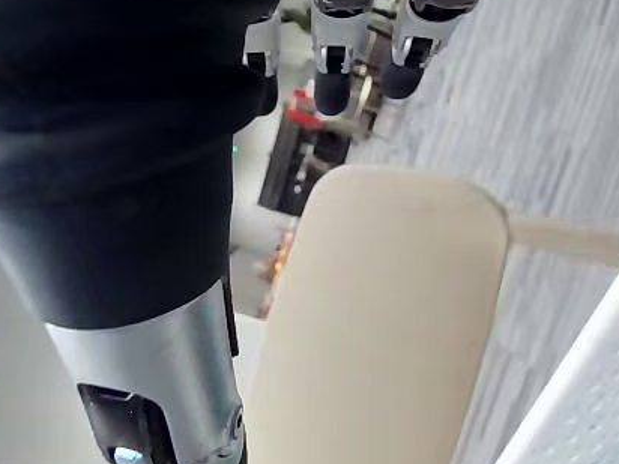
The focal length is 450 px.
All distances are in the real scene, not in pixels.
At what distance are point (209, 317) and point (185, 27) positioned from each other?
1.74 inches

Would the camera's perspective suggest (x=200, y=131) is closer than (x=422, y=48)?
Yes

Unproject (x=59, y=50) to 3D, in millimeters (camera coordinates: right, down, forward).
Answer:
(-24, -18, 41)

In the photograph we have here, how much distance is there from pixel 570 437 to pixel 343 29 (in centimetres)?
29.4

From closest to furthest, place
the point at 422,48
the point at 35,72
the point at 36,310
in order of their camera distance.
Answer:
the point at 35,72
the point at 36,310
the point at 422,48

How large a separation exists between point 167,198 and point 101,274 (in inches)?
0.54

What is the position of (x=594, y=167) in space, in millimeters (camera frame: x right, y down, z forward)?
(716, -167, 1232)

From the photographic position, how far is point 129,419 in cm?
7.2

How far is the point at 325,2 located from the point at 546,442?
1.012 feet

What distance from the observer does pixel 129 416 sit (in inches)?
2.83

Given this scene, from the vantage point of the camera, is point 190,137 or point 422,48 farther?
point 422,48

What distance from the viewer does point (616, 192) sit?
1134mm

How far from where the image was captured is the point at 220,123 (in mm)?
56

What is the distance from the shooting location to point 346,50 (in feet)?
0.53

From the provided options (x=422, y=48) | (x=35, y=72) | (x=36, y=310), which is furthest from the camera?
(x=422, y=48)

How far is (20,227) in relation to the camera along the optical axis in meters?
0.05

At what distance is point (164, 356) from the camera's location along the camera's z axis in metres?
0.07

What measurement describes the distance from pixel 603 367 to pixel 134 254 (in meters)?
0.31

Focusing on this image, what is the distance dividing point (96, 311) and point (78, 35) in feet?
0.12

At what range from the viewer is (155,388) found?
71 millimetres

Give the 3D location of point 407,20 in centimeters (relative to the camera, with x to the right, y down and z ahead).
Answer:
(3.0, -6.6, 14.2)

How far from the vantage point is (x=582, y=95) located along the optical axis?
1.34 m
